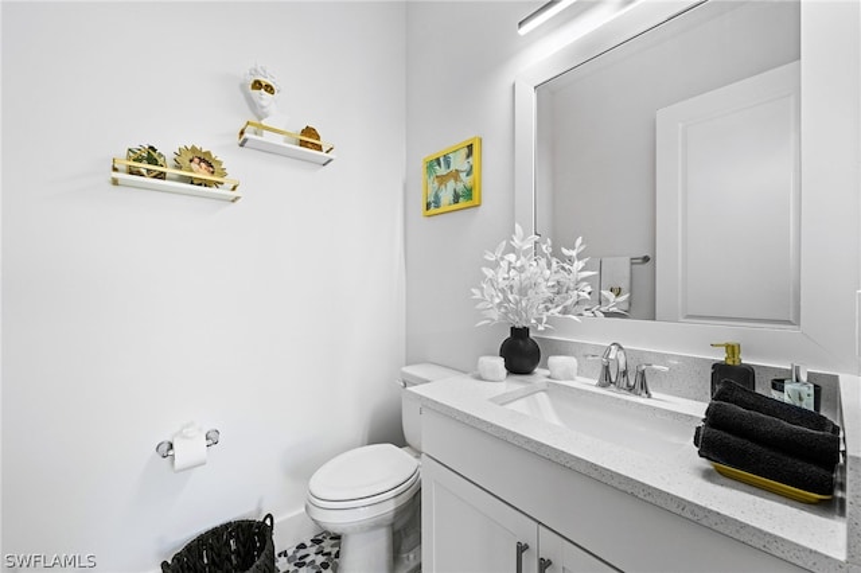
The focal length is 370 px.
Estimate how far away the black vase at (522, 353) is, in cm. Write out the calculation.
Edge pixels: (520, 326), (520, 375)
Physical span ~ 16.9 cm
Apparent span = 375 - 326 = 49 px
Depth = focal length * physical span / apparent span = 370 * 16.9 / 49 = 127.6 cm
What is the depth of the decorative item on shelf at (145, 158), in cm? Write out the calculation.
Edge pixels: (126, 158), (166, 158)
Physical span ~ 14.4 cm
Apparent span = 166 - 126 = 40 px
Depth = focal length * physical span / apparent span = 370 * 14.4 / 40 = 133.2 cm
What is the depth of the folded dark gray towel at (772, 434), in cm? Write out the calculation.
Edge pixels: (706, 410), (839, 455)
Physical span ~ 21.7 cm
Apparent span = sqrt((839 - 706)**2 + (455 - 410)**2) = 140 px
Depth = focal length * physical span / apparent span = 370 * 21.7 / 140 = 57.4 cm
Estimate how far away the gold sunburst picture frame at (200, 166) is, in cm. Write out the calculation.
Edge pixels: (173, 157), (225, 176)
Physical span ~ 21.7 cm
Apparent span = sqrt((225 - 173)**2 + (176 - 157)**2) = 55 px
Depth = focal length * physical span / apparent span = 370 * 21.7 / 55 = 146.0 cm
